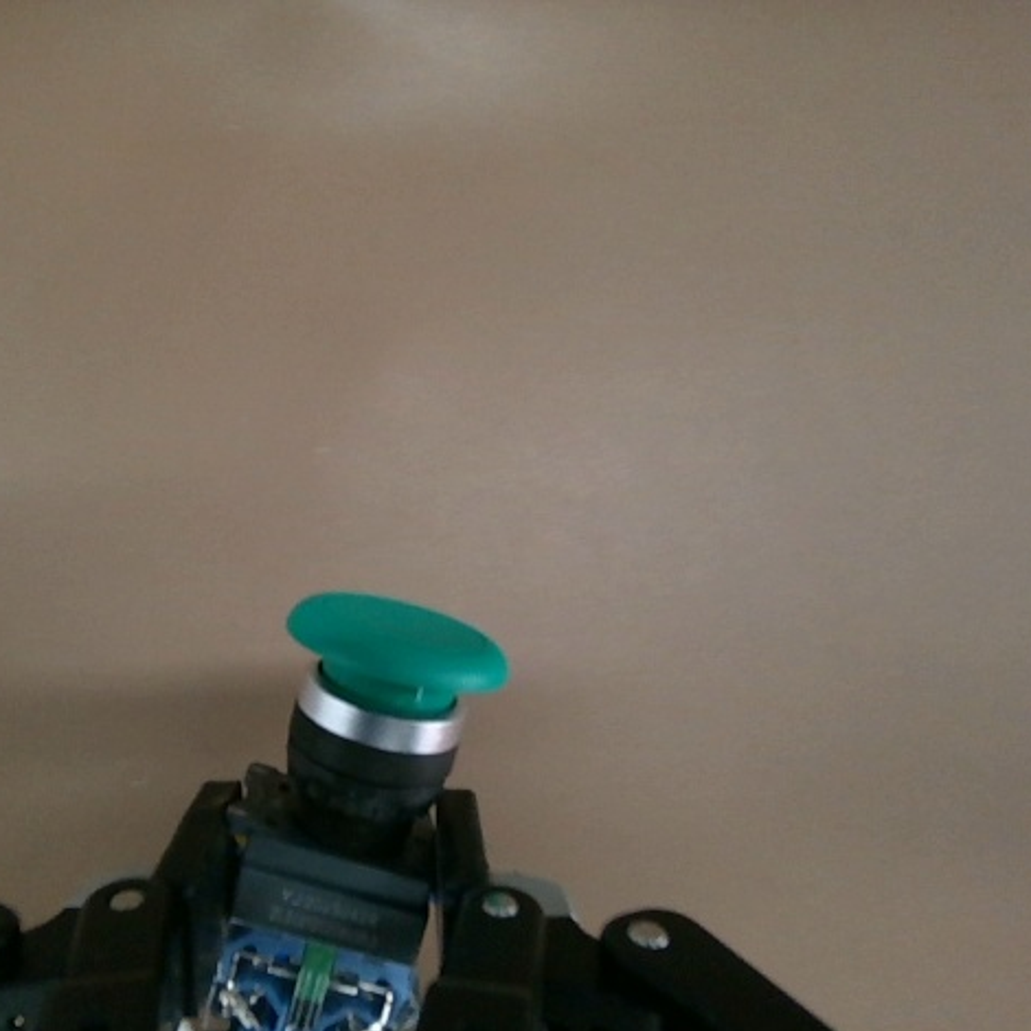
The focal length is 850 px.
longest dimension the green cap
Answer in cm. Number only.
3.8
